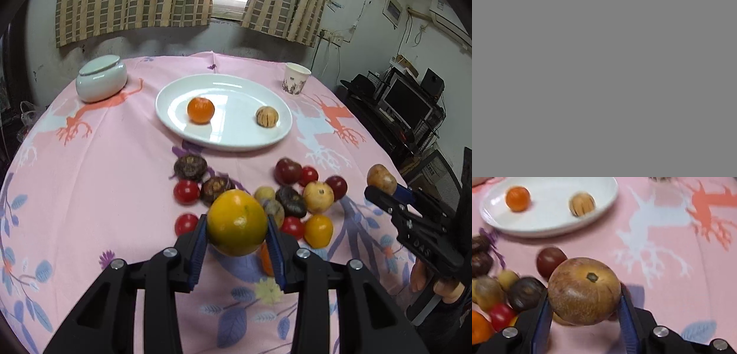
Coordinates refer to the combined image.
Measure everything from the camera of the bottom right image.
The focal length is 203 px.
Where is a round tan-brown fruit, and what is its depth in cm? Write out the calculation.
Pixel: (584, 291)
Opposite edges: (547, 291), (621, 291)
Span in pixels = 621 - 547 = 74 px
Physical span ≈ 3.9 cm
Distance from the camera = focal length * physical span / span in pixels = 203 * 3.9 / 74 = 10.7 cm
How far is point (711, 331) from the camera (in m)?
0.162
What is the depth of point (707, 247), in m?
0.247
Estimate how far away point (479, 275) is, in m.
0.234
